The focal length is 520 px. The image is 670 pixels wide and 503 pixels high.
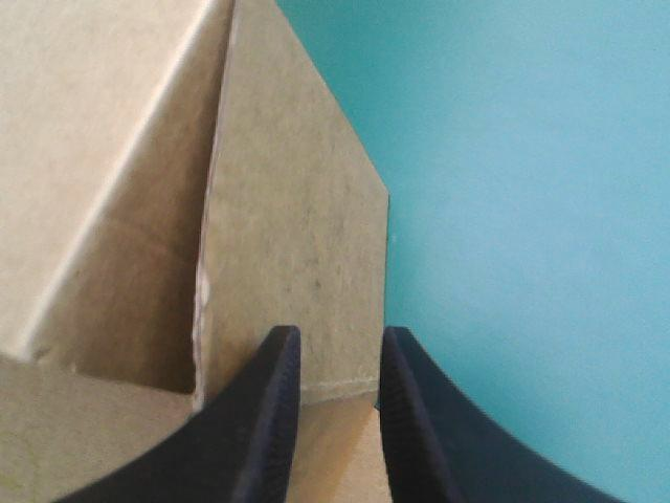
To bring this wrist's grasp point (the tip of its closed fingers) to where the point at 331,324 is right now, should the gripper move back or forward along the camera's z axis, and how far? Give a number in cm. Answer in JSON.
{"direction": "forward", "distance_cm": 5.7}

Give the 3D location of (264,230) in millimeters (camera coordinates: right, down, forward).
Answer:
(-17, 1, 127)

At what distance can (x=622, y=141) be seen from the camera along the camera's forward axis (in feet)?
0.854

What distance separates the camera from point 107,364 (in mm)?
92

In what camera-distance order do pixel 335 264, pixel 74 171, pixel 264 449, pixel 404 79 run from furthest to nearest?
pixel 404 79, pixel 335 264, pixel 74 171, pixel 264 449

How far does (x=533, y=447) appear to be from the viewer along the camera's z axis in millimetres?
240

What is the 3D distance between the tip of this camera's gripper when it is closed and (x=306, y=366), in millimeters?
35

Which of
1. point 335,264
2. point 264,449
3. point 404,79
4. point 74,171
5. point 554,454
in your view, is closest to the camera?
point 264,449

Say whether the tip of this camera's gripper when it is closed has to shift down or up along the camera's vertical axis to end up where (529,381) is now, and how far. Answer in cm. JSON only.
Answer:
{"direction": "down", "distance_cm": 4.1}

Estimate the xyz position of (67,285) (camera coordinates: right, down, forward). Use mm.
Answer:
(-43, 9, 85)

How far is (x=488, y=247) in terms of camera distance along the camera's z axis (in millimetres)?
267

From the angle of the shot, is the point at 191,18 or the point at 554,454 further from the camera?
the point at 554,454

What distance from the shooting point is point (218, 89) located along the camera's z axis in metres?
0.110

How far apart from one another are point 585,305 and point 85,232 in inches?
9.09

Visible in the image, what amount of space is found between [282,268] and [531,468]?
3.24 inches

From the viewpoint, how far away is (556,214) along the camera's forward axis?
26.1 cm

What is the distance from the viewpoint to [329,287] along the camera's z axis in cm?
17.8

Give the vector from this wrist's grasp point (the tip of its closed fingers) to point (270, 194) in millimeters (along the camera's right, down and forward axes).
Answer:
(-17, -40, 8)

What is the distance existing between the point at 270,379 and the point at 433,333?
186 millimetres

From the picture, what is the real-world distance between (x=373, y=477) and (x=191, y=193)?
0.200m

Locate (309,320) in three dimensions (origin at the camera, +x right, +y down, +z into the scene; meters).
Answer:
(-0.007, 0.028, 0.157)

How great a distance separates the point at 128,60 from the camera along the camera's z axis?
0.102 metres

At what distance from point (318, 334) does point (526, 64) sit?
20.2 cm

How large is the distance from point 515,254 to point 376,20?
6.41 inches

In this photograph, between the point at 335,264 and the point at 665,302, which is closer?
the point at 335,264

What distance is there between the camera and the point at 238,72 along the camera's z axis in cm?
11.4
